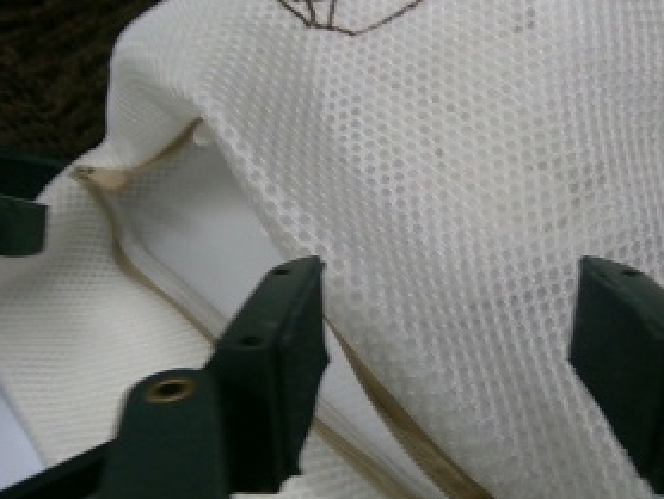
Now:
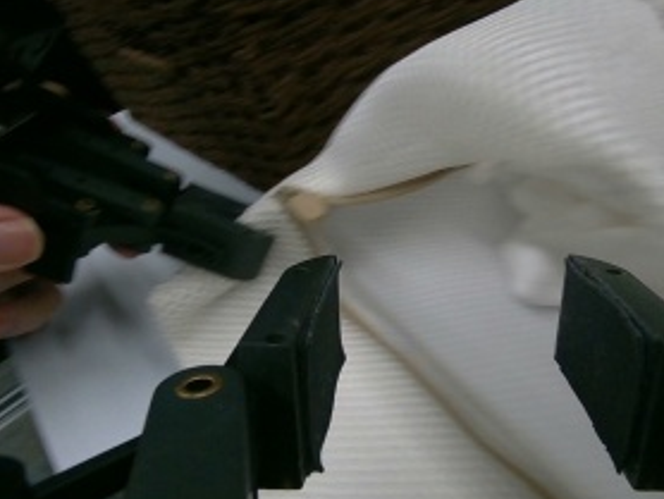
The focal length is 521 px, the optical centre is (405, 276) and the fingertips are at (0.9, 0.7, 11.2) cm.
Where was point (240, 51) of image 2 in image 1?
[1, 56]
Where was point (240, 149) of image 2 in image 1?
[47, 151]
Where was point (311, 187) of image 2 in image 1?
[104, 165]
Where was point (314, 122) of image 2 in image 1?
[99, 118]
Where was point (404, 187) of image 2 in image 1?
[167, 154]
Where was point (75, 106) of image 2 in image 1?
out of view
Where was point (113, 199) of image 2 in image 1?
out of view
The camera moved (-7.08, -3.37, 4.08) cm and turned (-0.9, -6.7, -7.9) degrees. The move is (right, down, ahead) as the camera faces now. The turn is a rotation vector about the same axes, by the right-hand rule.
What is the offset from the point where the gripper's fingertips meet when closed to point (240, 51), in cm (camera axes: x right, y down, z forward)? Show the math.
Same point in image 1: (1, 56)
Lens distortion: small
With the camera's turn undone = (1, 56) rotated by (0.9, 6.7, 7.9) degrees = (119, 17)
Disparity in x = 119 − 240 = -121 px
Pixels from centre = 119 − 405 = -286 px
Depth = (focal length × move right − pixels from centre × move ahead) ÷ disparity = (521 × (-7.08) − (-286) × 4.08) ÷ (-121) = (-3688.68 − (-1166.88)) ÷ (-121) = -2521.8 ÷ (-121) = 20.8 cm
Right of the camera = (x − centre x) × depth ÷ focal length = (240 − 405) × 20.8 ÷ 521 = -6.6 cm
Down from the camera = (y − centre y) × depth ÷ focal length = (51 − 276) × 20.8 ÷ 521 = -9.0 cm
Offset = (right, down, depth) − fingertips = (-6.6, -9.0, 20.8) − (0.9, 0.7, 11.2) = (-7.5, -9.7, 9.6) cm
Between the fingers? no
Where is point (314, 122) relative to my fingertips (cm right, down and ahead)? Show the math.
Same point in image 1: (99, 118)
Lens distortion: small
With the camera's turn undone = (99, 118) rotated by (0.9, 6.7, 7.9) degrees = (198, 84)
Disparity in x = 198 − 314 = -116 px
Pixels from centre = 198 − 405 = -207 px
Depth = (focal length × move right − pixels from centre × move ahead) ÷ disparity = (521 × (-7.08) − (-207) × 4.08) ÷ (-116) = (-3688.68 − (-844.56)) ÷ (-116) = -2844.12 ÷ (-116) = 24.5 cm
Right of the camera = (x − centre x) × depth ÷ focal length = (314 − 405) × 24.5 ÷ 521 = -4.3 cm
Down from the camera = (y − centre y) × depth ÷ focal length = (122 − 276) × 24.5 ÷ 521 = -7.2 cm
Offset = (right, down, depth) − fingertips = (-4.3, -7.2, 24.5) − (0.9, 0.7, 11.2) = (-5.2, -7.9, 13.3) cm
Between the fingers? no
